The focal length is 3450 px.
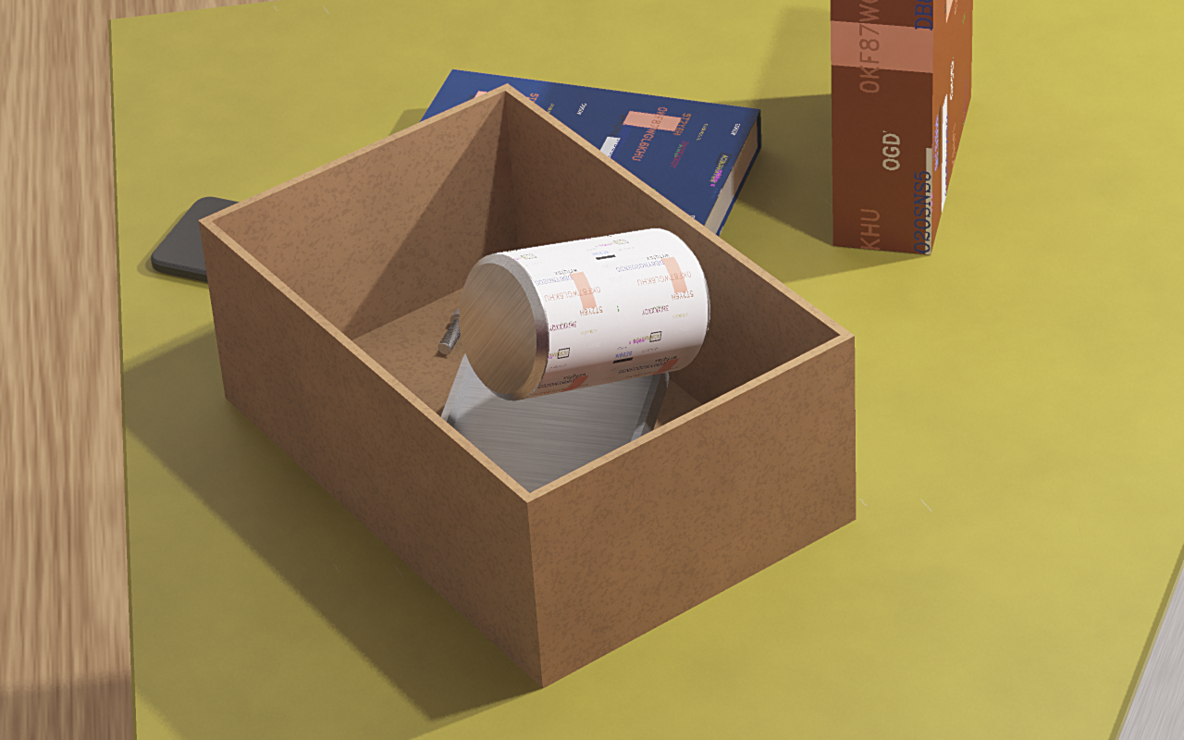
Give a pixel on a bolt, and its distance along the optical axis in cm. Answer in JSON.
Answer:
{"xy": [450, 335], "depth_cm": 191.1}

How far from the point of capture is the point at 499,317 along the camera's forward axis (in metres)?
1.72

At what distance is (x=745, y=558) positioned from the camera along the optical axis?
5.735ft

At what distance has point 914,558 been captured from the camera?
1.76m

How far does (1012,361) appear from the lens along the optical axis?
74.26 inches

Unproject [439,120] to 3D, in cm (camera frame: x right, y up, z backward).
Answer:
(-8.3, 13.6, -188.7)

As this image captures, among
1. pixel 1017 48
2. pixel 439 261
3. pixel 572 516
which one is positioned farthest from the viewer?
pixel 1017 48

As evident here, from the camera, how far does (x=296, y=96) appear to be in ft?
6.99

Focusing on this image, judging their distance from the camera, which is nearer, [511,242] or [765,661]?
[765,661]

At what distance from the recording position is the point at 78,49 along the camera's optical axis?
11.604 ft

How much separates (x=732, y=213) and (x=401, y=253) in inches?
8.26

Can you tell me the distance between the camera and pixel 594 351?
5.621 feet

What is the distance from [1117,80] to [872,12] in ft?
0.91

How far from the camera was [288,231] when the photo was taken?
1.86 metres

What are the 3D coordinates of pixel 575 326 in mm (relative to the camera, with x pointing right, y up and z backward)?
(-8, 21, -1702)

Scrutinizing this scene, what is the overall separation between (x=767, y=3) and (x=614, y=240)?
18.92 inches

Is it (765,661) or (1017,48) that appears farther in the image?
(1017,48)

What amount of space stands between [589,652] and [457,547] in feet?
0.28
